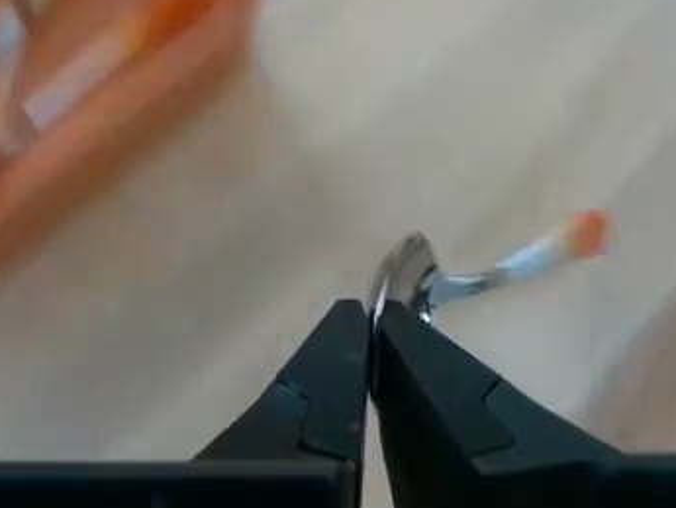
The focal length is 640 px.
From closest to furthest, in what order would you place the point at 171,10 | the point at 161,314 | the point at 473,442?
the point at 473,442
the point at 161,314
the point at 171,10

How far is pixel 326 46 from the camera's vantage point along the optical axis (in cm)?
26.5

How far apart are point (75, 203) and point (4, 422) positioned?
0.081 metres

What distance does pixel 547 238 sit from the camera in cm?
24.6

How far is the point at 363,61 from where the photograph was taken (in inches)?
10.40

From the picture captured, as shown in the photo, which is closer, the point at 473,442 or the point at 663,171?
the point at 473,442

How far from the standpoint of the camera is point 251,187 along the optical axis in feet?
0.798

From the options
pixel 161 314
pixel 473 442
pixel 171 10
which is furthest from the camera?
pixel 171 10

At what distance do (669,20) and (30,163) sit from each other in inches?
10.69

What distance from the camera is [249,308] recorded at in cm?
22.9

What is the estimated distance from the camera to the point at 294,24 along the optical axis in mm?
268

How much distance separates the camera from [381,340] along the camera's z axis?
9.0cm

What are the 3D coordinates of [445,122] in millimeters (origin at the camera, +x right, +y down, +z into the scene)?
(44, -54, 258)

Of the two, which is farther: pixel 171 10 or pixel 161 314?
pixel 171 10

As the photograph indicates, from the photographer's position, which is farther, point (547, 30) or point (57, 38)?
point (547, 30)

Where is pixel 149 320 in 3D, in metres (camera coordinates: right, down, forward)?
(-0.067, 0.024, 0.225)

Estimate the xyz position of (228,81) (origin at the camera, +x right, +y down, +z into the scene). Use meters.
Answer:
(-0.045, -0.071, 0.257)

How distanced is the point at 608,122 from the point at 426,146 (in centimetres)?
7.8

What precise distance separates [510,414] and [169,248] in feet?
0.609

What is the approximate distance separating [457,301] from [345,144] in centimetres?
7.5

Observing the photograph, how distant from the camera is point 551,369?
0.231 m

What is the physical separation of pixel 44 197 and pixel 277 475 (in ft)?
0.740

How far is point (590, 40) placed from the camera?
27.6 cm
